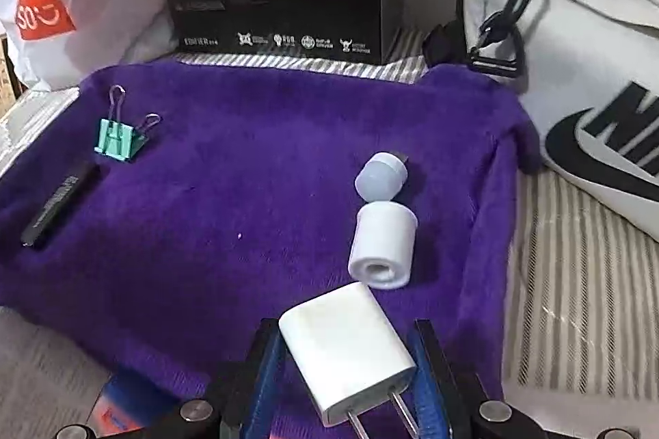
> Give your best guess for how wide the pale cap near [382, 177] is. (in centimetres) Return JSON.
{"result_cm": 3.0}
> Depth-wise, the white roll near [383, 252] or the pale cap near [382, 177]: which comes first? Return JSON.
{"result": "white roll"}
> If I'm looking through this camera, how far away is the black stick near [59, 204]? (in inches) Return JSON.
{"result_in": 9.5}
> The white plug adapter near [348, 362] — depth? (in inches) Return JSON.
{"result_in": 4.0}
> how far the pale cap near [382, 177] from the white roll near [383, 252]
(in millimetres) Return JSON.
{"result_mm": 54}
